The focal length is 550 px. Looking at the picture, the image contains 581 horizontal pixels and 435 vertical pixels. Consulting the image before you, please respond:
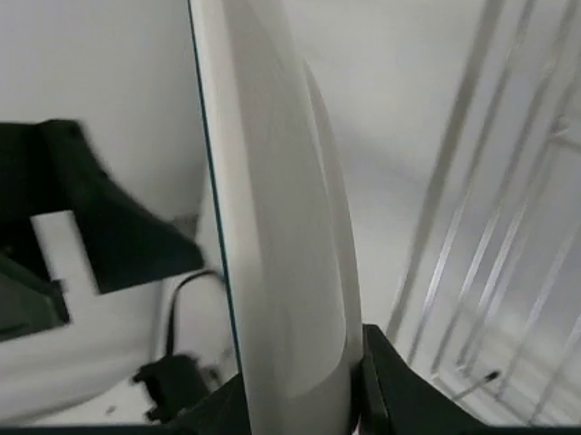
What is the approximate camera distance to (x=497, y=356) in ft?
1.358

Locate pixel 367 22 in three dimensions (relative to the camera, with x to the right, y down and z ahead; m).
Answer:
(0.071, -0.177, 0.503)

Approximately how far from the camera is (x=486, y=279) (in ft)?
1.372

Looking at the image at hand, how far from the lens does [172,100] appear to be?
2.728 feet

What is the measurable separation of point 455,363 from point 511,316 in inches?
2.84

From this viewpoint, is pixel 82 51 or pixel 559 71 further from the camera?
pixel 82 51

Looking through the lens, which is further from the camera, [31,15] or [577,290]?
[31,15]

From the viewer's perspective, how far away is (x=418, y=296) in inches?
18.77

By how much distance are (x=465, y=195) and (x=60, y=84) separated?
1.828ft

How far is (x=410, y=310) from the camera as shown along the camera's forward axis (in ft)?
1.594

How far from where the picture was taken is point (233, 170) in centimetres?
8.0

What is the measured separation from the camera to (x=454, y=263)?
442 millimetres

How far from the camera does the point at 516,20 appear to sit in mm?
385

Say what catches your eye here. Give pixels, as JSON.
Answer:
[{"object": "plate", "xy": [274, 192]}]

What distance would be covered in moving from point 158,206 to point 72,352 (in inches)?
11.99

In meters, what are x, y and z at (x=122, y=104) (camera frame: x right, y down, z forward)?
(-0.233, -0.157, 0.795)

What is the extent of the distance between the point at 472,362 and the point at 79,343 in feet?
2.431

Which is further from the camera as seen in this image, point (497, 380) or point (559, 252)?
point (497, 380)
